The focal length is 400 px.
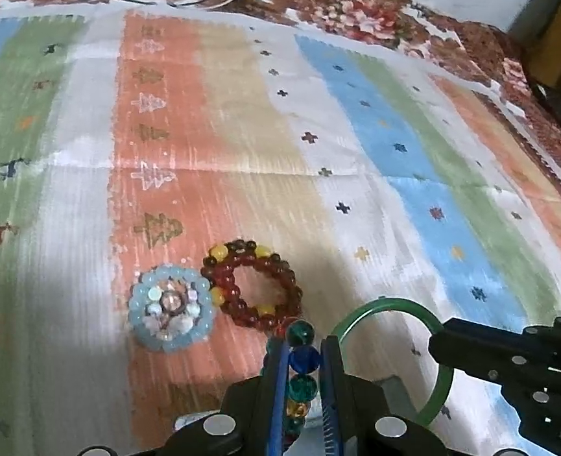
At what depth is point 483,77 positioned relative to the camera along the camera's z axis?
98.2cm

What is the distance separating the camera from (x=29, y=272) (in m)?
0.256

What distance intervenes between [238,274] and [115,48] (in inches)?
15.66

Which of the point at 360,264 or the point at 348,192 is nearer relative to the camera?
the point at 360,264

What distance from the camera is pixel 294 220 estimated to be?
1.253 ft

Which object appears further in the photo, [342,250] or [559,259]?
[559,259]

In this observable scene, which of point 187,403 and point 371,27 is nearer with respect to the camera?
point 187,403

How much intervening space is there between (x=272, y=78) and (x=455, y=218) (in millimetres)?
328

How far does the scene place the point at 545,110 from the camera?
3.285 ft

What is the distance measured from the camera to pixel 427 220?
45.3 centimetres

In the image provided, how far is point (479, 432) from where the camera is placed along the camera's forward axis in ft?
0.899

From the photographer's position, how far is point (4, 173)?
0.304 m

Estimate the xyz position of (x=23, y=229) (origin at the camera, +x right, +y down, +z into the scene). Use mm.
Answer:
(-209, -2, 277)

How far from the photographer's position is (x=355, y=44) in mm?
789

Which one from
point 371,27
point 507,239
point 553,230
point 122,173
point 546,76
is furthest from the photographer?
point 546,76

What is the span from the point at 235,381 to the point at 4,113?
1.230 ft

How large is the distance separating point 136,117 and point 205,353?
0.280 meters

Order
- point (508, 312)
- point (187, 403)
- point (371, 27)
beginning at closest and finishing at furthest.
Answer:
point (187, 403)
point (508, 312)
point (371, 27)

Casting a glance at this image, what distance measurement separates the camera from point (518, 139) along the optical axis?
0.818 m

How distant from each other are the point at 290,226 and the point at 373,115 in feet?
0.985

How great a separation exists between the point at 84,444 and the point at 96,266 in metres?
0.134

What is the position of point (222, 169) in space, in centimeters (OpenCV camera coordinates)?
(-5.9, -5.9, 39.8)

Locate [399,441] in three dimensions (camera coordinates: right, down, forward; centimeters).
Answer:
(2.3, 4.1, 6.7)
